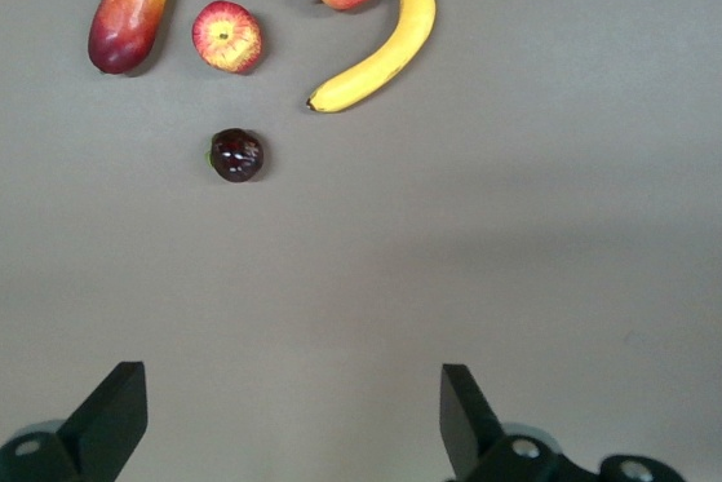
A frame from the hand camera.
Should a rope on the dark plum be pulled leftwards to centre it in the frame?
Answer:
No
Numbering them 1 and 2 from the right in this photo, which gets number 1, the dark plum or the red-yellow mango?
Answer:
The dark plum
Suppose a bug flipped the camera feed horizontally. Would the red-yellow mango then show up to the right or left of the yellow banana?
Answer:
Right
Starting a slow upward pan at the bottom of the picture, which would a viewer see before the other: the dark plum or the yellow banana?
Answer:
The dark plum
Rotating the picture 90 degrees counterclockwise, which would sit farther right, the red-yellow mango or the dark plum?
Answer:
The dark plum
